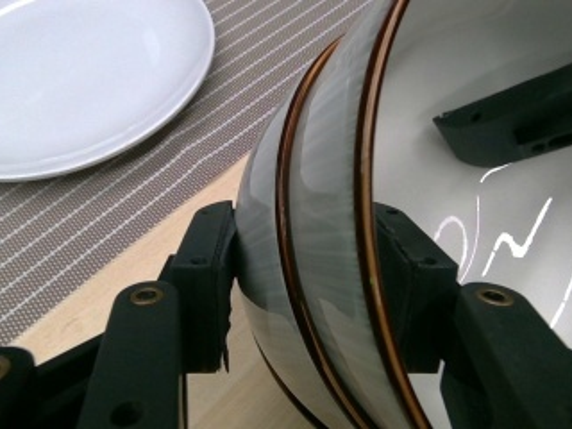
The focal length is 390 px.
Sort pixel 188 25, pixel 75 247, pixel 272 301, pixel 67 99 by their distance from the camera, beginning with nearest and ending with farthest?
pixel 272 301, pixel 75 247, pixel 67 99, pixel 188 25

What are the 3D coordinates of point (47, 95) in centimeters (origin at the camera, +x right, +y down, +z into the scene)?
(-15.2, -7.6, 23.7)

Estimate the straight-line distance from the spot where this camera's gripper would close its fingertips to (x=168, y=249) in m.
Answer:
0.101

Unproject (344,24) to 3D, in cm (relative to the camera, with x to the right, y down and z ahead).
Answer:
(4.1, -13.7, 28.2)

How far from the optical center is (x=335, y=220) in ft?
0.210

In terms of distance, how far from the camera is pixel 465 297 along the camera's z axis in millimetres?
71

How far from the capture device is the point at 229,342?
0.565 feet

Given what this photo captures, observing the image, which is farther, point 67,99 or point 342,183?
point 67,99

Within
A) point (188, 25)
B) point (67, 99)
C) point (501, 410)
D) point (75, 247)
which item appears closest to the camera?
point (501, 410)

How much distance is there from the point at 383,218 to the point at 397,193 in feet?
0.221

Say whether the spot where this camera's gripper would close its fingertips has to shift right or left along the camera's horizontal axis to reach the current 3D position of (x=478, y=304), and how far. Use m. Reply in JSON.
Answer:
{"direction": "right", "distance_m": 0.031}

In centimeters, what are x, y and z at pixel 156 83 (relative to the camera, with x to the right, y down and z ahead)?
(-8.3, -8.4, 24.2)

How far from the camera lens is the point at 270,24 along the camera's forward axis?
28.1 centimetres

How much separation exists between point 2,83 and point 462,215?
28.2cm

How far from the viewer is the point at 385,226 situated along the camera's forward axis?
3.57 inches

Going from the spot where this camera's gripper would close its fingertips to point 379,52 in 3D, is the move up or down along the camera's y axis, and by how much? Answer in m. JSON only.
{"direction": "up", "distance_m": 0.034}

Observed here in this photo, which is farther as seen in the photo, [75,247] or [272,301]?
[75,247]

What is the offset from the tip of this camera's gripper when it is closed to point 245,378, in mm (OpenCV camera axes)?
(-20, 62, 51)

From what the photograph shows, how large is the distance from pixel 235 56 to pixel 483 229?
190mm

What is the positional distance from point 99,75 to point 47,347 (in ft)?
0.559

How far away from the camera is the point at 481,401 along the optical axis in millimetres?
63

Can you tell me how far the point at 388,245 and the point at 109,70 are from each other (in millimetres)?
237

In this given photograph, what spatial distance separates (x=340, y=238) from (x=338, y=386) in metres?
0.028

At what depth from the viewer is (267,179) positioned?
0.080 metres

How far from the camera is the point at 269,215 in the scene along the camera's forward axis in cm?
7.8

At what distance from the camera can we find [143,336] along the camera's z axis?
5.9 cm
